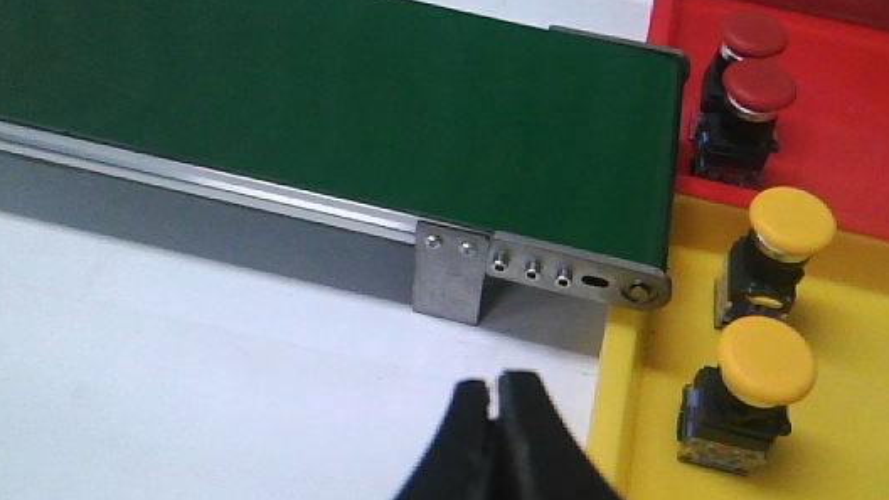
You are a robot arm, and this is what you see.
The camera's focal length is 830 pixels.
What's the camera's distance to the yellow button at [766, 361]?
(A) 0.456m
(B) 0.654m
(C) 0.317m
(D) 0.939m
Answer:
(C) 0.317m
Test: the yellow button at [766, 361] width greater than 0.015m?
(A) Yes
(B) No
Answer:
(A) Yes
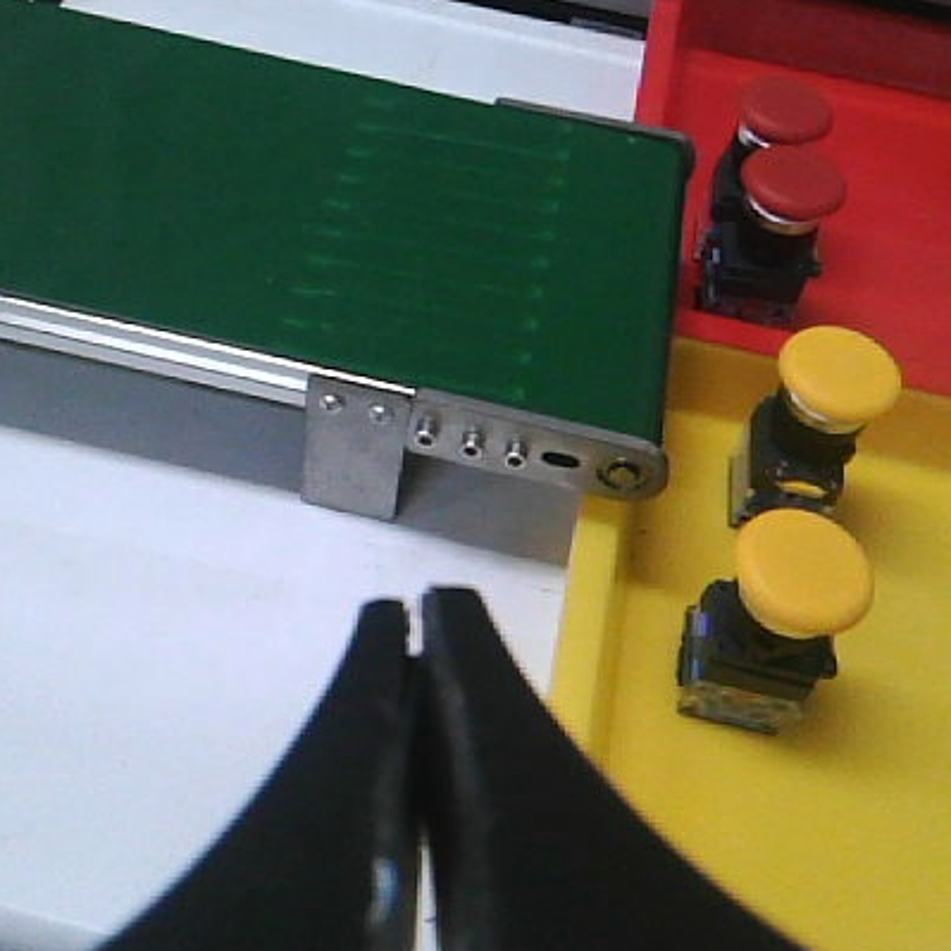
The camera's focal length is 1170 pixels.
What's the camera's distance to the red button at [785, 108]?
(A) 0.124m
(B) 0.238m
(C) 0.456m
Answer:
(C) 0.456m
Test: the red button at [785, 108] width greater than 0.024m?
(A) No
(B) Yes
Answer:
(B) Yes
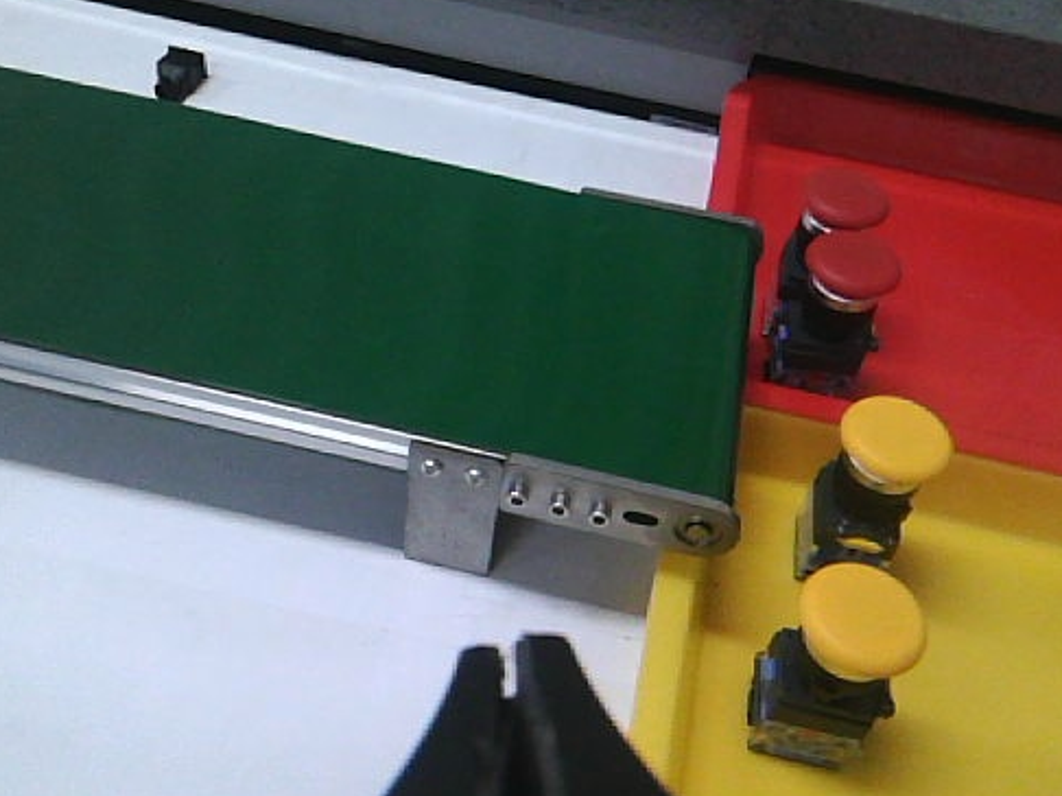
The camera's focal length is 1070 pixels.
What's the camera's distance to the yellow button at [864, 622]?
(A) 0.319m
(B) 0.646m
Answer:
(A) 0.319m
